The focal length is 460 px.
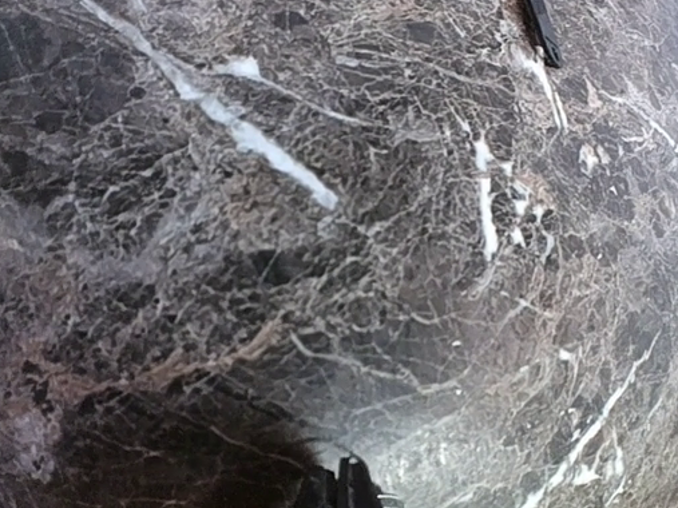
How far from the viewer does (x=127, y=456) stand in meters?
0.085

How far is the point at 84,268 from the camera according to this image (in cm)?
8.6

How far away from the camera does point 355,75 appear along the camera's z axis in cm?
12.1

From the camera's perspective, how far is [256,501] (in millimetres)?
96

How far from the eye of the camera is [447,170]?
132 millimetres

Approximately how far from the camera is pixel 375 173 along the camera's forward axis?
4.73 inches

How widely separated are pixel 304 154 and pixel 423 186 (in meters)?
0.036

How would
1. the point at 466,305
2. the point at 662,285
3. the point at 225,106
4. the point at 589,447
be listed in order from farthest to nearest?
the point at 662,285, the point at 589,447, the point at 466,305, the point at 225,106

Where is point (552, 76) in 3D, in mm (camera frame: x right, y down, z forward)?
(90, -73, 167)

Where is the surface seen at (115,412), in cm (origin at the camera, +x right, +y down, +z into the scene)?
(-4.7, 3.4, 8.5)

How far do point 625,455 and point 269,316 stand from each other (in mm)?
178

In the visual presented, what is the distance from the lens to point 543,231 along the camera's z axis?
150mm

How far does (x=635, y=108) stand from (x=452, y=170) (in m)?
0.154

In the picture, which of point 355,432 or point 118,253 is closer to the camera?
point 118,253

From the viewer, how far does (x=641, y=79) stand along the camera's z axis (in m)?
0.216

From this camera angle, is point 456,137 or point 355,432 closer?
point 355,432

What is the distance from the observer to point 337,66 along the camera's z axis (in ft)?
0.390

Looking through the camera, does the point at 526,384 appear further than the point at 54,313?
Yes

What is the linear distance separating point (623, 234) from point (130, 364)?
197 millimetres

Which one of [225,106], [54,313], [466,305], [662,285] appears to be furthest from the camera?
[662,285]

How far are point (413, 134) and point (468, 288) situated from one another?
0.155ft

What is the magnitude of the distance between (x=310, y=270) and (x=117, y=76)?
0.065m

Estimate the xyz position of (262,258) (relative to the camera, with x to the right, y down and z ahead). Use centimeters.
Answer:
(-1.7, 0.1, 10.4)
